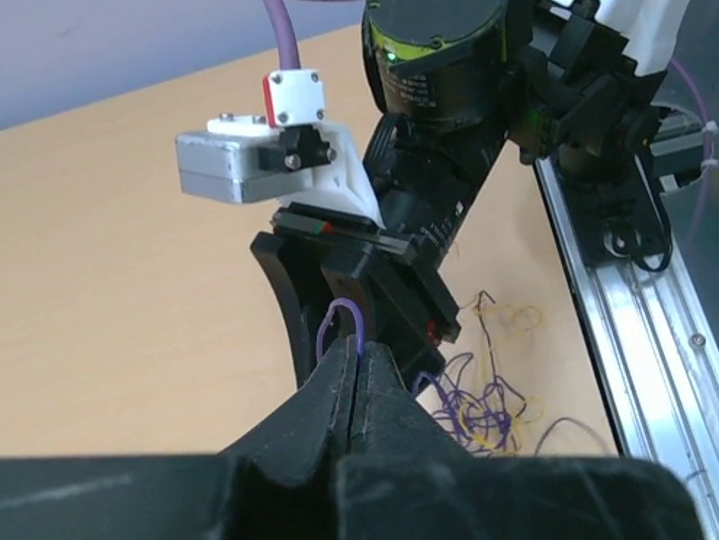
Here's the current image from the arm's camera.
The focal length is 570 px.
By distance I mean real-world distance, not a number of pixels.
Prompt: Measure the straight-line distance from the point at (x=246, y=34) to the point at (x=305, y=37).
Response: 7.1 cm

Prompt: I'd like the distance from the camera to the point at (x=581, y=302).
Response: 47.6 cm

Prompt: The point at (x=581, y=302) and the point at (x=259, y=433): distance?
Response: 43.9 cm

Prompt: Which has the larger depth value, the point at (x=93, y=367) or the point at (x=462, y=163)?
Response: the point at (x=93, y=367)

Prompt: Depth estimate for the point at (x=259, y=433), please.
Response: 8.8 cm

